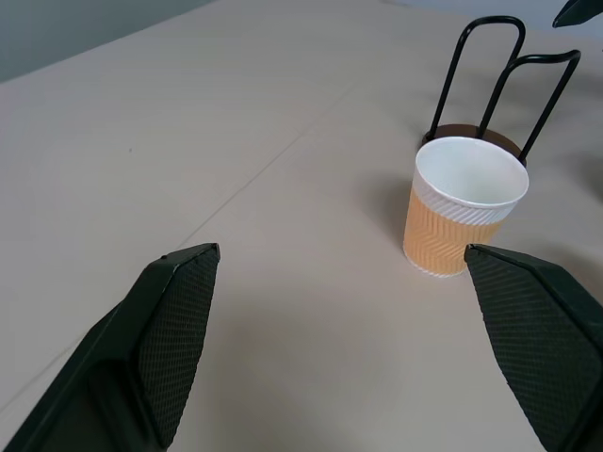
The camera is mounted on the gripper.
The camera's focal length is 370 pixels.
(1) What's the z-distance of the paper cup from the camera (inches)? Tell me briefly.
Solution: Roughly 11.0 in from the viewpoint.
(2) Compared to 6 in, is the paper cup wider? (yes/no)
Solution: no
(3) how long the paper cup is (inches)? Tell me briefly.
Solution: 4.1 in end to end.
